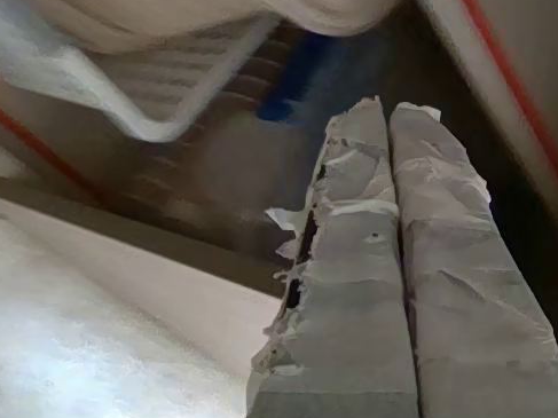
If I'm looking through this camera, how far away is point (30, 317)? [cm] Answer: 72.7
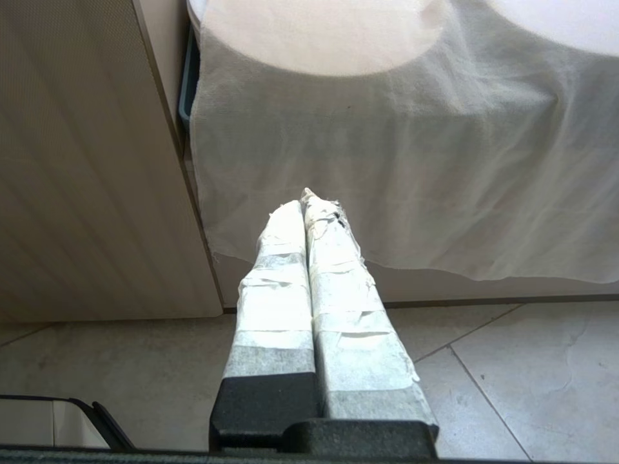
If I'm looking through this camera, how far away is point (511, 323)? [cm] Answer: 74.6
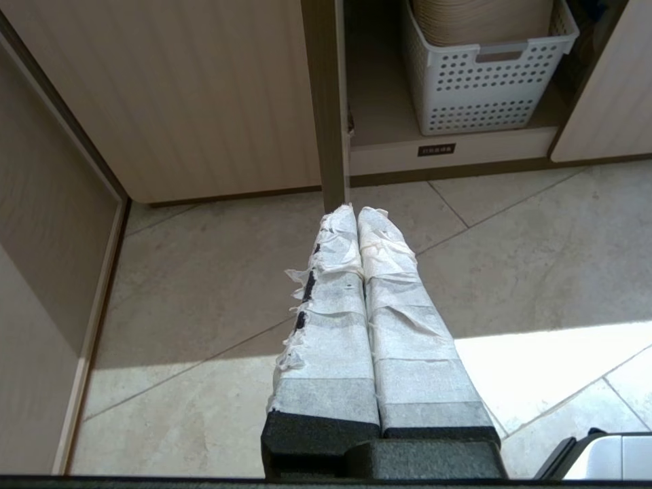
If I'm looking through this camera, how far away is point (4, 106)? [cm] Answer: 60.8
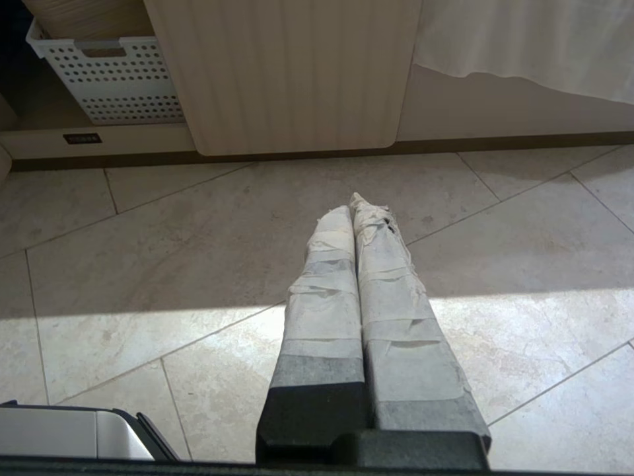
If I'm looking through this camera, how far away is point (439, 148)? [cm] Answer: 92.7
